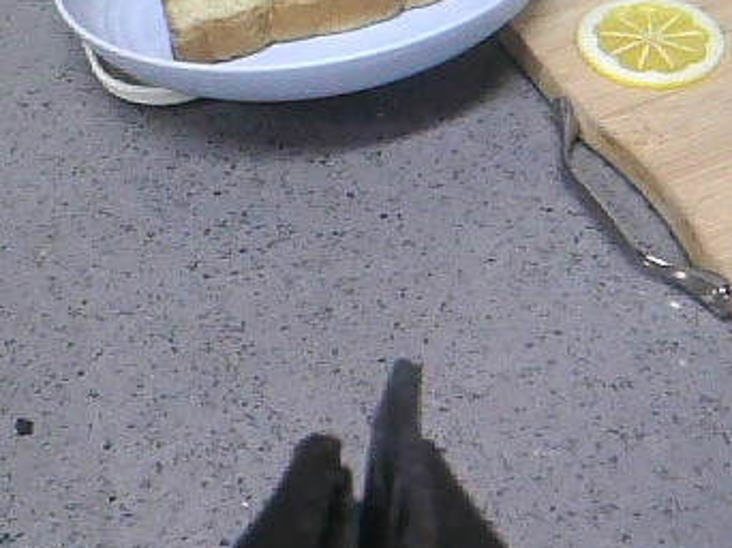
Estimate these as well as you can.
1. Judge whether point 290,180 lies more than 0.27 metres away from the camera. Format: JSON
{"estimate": true}
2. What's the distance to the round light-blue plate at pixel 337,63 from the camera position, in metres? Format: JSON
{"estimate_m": 0.377}
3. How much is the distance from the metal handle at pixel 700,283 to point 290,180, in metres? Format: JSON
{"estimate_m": 0.164}
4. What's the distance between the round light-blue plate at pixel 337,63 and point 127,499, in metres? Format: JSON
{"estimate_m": 0.167}
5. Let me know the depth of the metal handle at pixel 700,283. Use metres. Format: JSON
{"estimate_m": 0.360}
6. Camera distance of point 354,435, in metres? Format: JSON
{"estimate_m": 0.342}
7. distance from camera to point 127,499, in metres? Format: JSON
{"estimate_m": 0.333}
